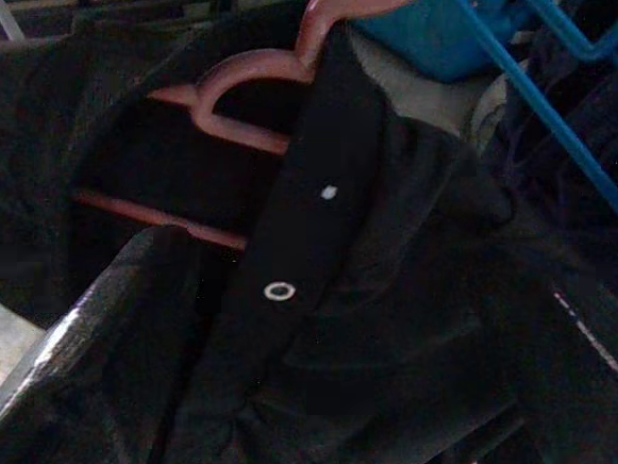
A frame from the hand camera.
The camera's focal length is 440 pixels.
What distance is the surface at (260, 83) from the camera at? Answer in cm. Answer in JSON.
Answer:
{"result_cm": 13.3}
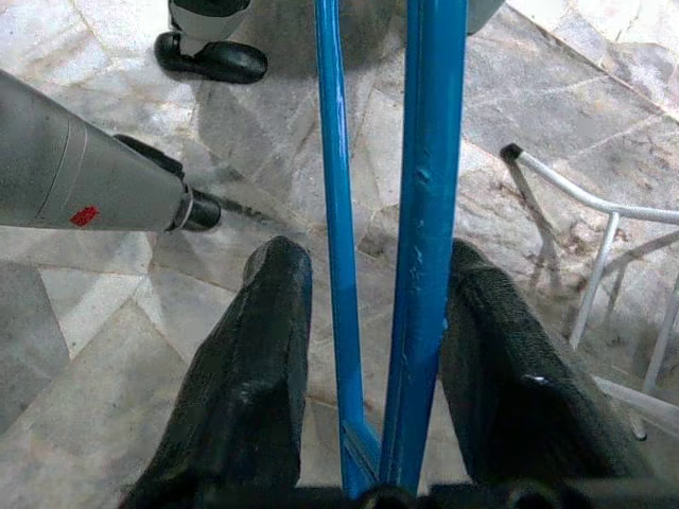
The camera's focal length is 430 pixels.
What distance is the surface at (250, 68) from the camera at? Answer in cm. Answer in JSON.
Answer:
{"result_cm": 72.6}
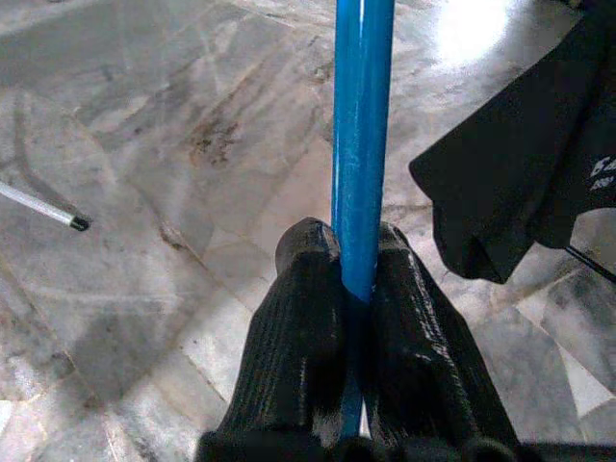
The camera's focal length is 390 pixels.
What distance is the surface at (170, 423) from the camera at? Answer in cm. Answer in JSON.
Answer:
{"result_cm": 69.1}
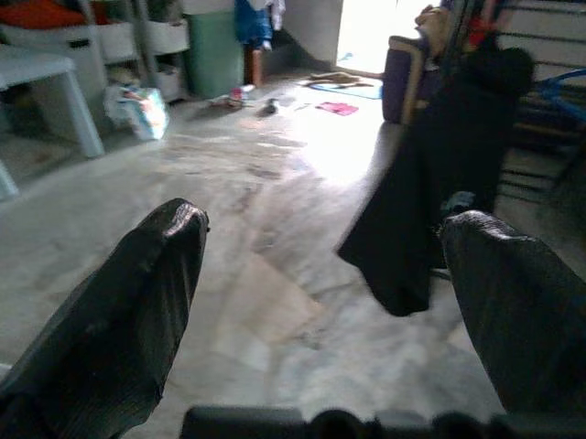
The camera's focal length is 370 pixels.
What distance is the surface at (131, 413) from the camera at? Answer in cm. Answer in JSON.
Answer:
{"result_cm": 7.0}
